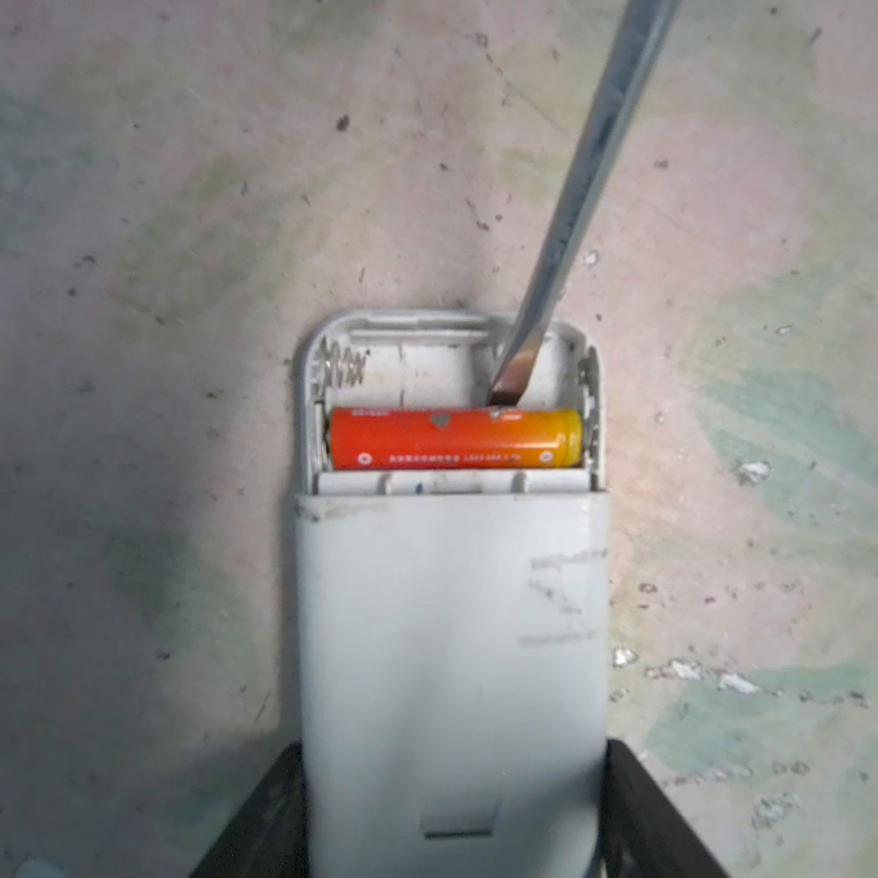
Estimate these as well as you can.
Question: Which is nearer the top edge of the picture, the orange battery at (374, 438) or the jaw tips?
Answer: the orange battery at (374, 438)

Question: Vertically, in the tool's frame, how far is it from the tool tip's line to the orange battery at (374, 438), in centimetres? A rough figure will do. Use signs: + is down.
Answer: -5

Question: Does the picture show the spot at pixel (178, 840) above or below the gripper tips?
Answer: below

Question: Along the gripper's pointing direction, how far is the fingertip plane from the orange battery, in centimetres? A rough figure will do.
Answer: 2

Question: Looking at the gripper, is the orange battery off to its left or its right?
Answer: left

